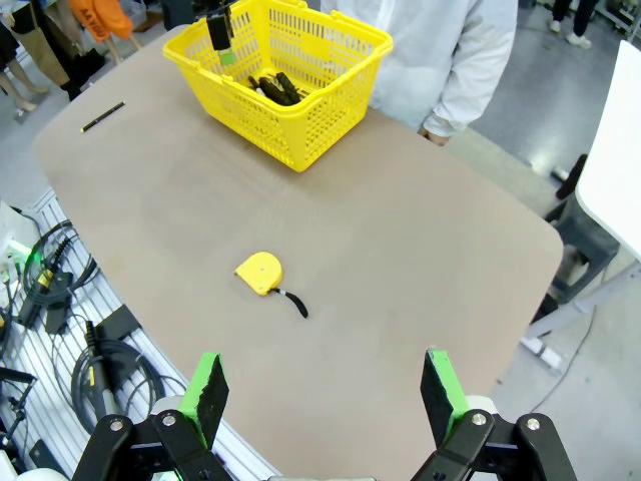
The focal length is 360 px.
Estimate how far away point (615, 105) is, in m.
0.746
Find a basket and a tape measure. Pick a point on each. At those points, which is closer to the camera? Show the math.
Basket: pixel (301, 60), depth ~ 68.4 cm
Tape measure: pixel (258, 274), depth ~ 53.3 cm
Comparison: 53.3 < 68.4
Closer to the camera: tape measure
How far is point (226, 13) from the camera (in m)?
0.447
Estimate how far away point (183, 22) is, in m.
2.130
